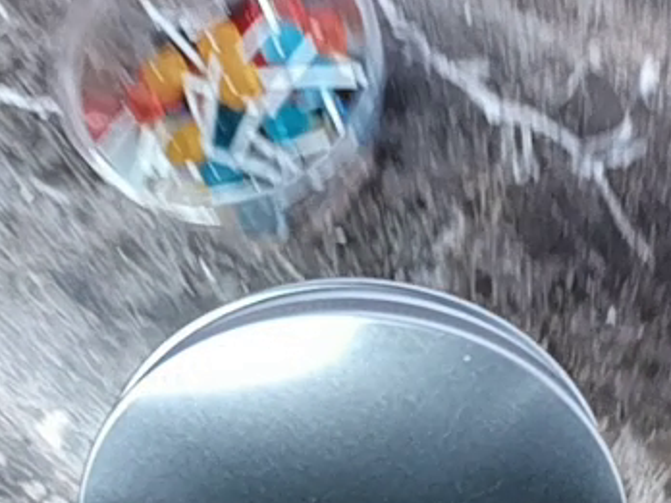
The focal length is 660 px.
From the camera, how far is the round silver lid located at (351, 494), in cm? 8.6
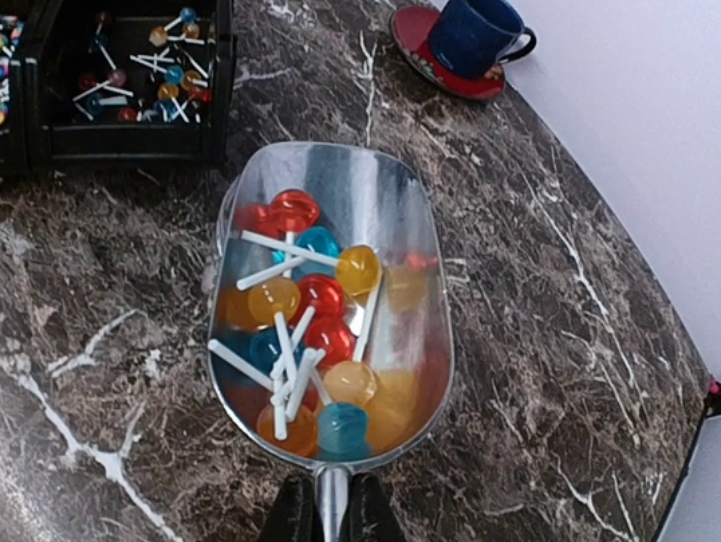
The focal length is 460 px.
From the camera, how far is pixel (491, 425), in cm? 34.5
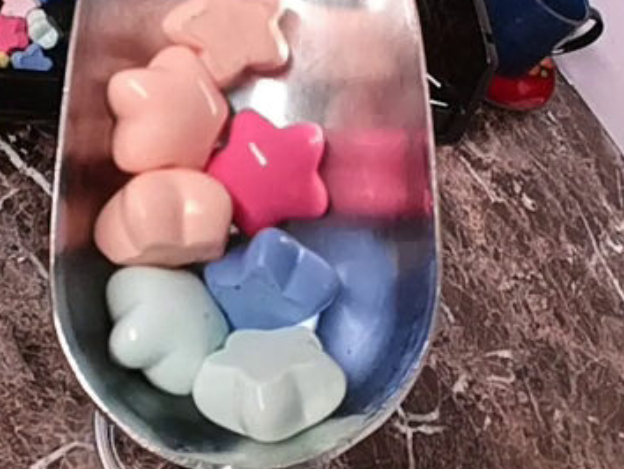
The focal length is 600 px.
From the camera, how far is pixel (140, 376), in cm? 8.2
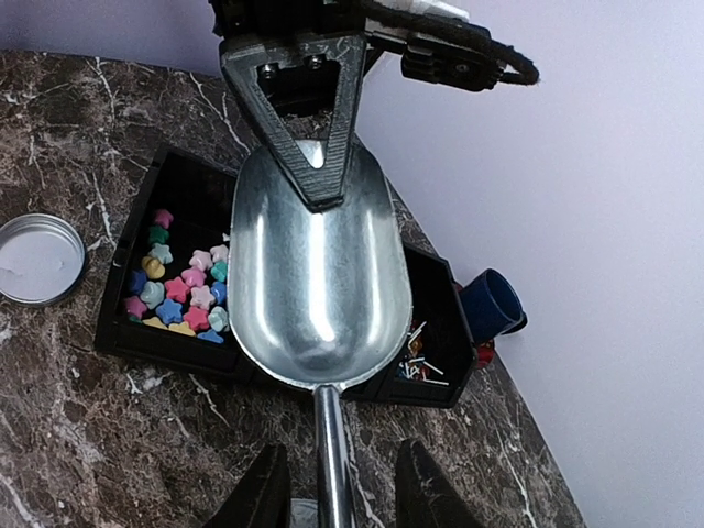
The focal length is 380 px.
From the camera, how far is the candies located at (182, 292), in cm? 29.8
